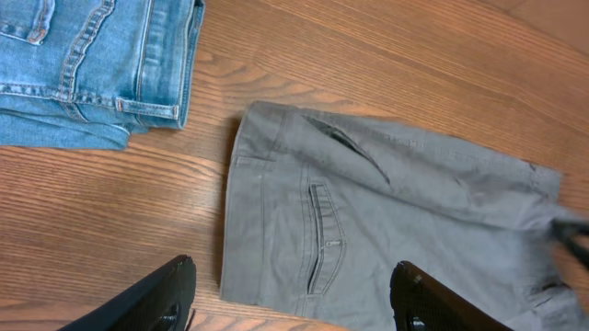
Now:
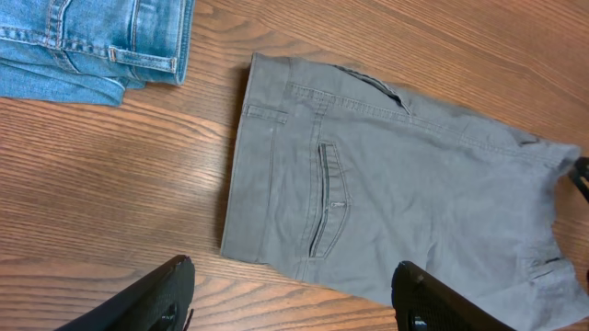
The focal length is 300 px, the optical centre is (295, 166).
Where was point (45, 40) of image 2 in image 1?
[58, 95]
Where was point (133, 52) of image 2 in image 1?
[139, 102]
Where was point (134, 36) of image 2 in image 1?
[140, 87]
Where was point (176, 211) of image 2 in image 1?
[178, 250]
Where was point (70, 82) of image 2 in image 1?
[79, 130]
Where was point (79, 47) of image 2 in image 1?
[89, 99]
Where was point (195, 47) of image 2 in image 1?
[196, 91]
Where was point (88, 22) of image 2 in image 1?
[98, 77]
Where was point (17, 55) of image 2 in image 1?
[31, 108]
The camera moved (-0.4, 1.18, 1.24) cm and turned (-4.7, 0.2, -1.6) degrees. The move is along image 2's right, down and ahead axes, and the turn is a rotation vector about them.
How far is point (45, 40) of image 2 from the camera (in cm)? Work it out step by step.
Match in image 1: (58, 95)
Lens distortion: small
With the camera's turn undone = (58, 95) rotated by (4.7, -0.2, 1.6) degrees = (53, 61)
Parallax in y = 61 − 40 = 21 px
Pixels from centre = 61 − 166 = -105 px
Depth = (focal length × move down − pixels from centre × move ahead) ÷ parallax = (300 × 1.18 − (-105) × 1.24) ÷ 21 = (354 − (-130.2)) ÷ 21 = 484.2 ÷ 21 = 23.1 cm
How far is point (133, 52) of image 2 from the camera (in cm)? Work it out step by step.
Match in image 1: (139, 102)
Lens distortion: small
With the camera's turn undone = (139, 102) rotated by (4.7, -0.2, 1.6) degrees = (136, 71)
Parallax in y = 71 − 52 = 19 px
Pixels from centre = 71 − 166 = -95 px
Depth = (focal length × move down − pixels from centre × move ahead) ÷ parallax = (300 × 1.18 − (-95) × 1.24) ÷ 19 = (354 − (-117.8)) ÷ 19 = 471.8 ÷ 19 = 24.8 cm
